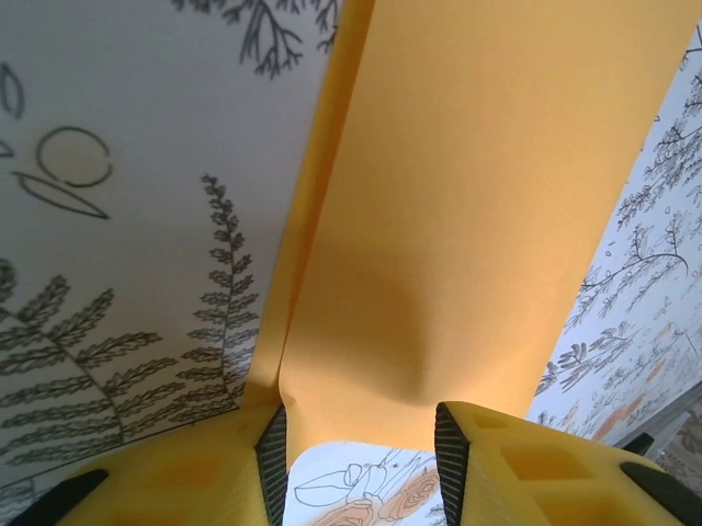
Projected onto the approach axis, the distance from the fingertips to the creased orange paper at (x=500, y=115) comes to 0.021 m.
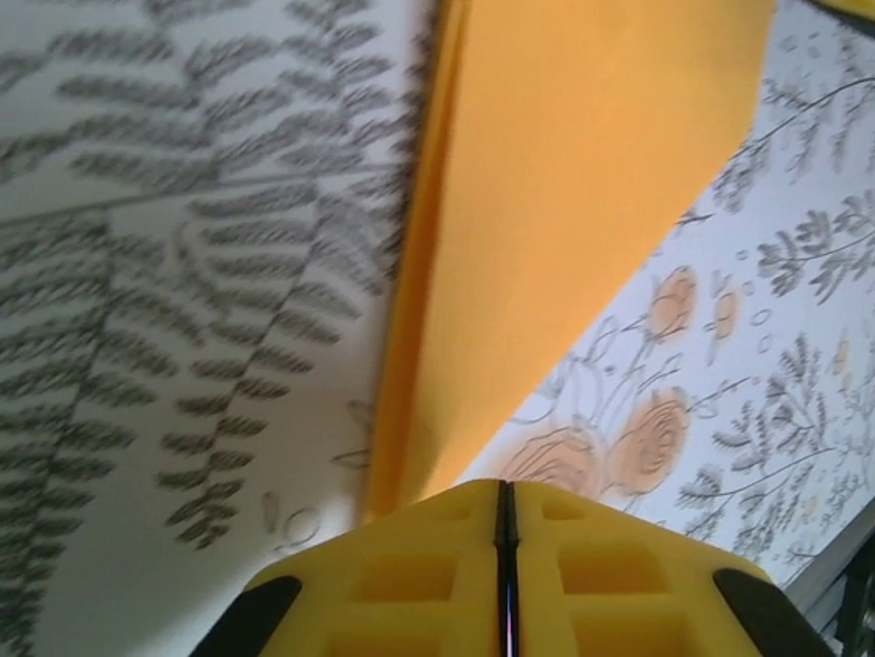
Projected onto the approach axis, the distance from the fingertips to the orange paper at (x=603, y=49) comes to 0.050 m.
